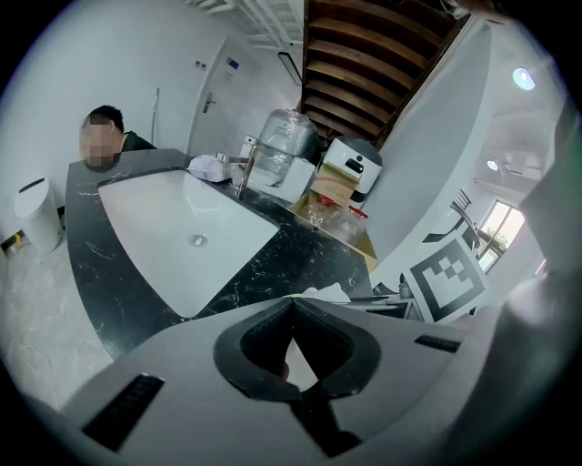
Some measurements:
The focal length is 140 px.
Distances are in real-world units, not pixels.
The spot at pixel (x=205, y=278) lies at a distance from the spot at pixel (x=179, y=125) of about 238.1 centimetres.
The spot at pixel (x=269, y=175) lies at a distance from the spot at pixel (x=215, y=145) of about 199.8 centimetres.
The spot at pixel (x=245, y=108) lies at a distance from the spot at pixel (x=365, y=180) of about 278.6 centimetres.
